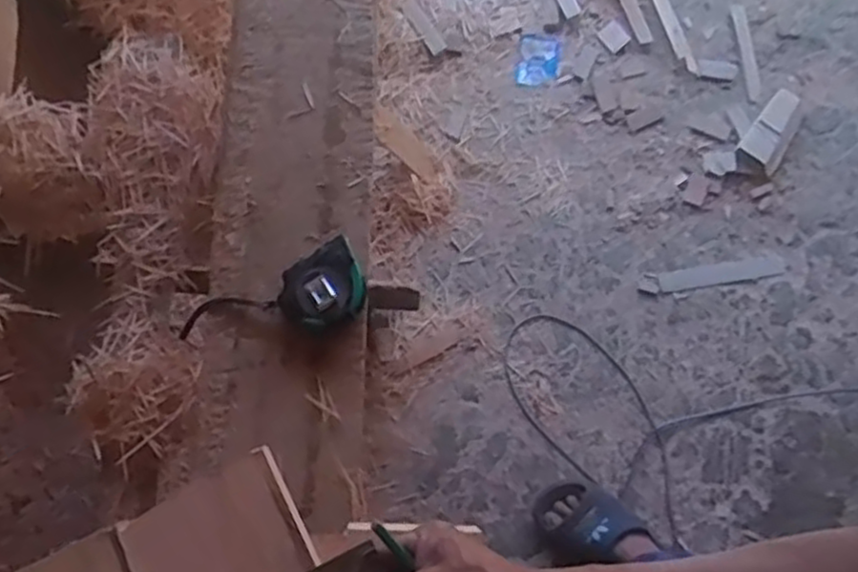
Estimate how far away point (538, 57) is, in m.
1.446
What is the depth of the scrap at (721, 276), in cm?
135.1
